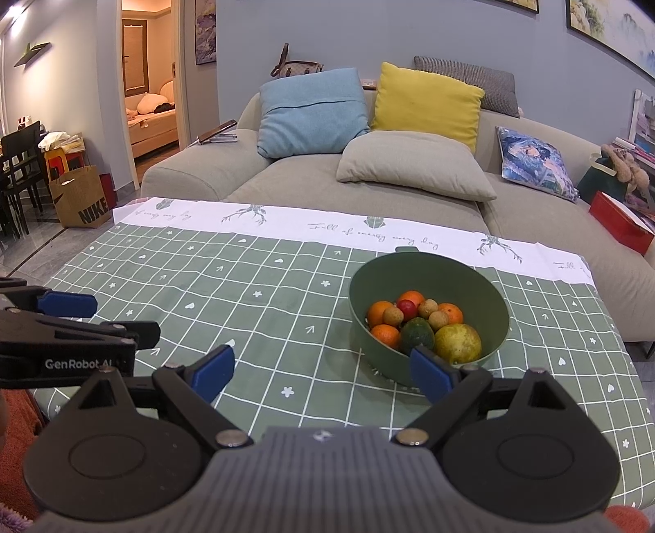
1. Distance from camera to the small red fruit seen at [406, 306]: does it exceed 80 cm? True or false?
False.
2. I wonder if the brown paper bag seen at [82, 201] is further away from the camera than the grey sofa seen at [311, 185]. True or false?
True.
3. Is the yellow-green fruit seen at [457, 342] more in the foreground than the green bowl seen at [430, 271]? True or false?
True.
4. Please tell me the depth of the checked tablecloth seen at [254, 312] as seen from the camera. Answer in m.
Approximately 0.429 m.
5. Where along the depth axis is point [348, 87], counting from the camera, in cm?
Approximately 108.6 cm.
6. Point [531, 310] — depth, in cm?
Approximately 42.8 cm.
